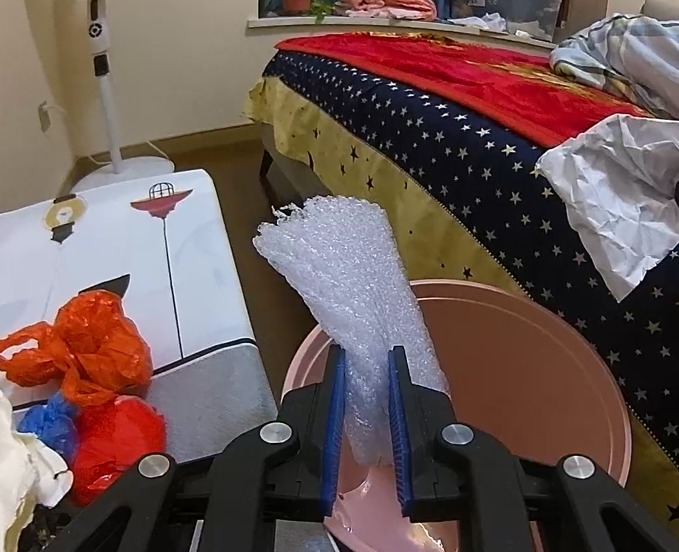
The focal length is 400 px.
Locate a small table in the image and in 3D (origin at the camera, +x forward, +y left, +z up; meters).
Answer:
(45, 251), at (0.362, 0.338, 0.024)

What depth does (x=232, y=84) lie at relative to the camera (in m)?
1.377

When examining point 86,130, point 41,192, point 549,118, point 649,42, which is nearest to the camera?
point 549,118

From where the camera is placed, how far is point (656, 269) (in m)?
0.205

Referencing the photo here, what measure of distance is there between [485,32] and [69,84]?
74.11 inches

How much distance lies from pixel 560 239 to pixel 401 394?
0.814 feet

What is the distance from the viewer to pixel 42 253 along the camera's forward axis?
14.12 inches

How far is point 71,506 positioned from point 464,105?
1.557 ft

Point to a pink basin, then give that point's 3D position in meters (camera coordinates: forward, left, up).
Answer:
[536, 353], at (0.315, -0.173, -0.070)

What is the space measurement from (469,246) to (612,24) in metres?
0.790

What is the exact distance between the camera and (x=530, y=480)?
6.7 centimetres

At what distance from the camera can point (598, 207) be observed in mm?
146

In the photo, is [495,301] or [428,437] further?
[495,301]

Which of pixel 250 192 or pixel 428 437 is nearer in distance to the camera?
pixel 428 437

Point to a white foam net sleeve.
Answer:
(348,282)

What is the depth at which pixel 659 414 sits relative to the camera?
0.681 ft

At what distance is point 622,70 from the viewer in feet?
1.952

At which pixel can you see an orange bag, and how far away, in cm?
[78,340], 22.7 cm

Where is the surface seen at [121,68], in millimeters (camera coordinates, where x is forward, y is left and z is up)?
(1135, 805, 731)

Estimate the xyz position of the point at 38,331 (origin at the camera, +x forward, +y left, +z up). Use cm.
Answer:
(23.3, 22.6, -4.4)

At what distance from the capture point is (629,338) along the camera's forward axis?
236mm
